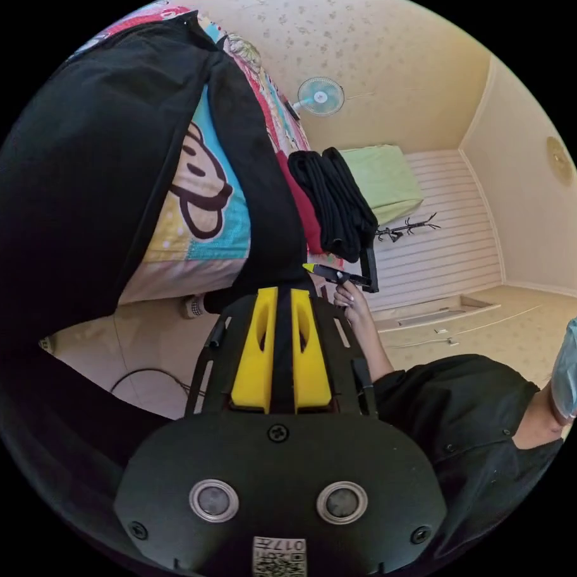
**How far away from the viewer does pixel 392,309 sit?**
about 246.8 cm

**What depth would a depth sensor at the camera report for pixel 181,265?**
about 22.6 cm

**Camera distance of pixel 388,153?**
about 187.4 cm

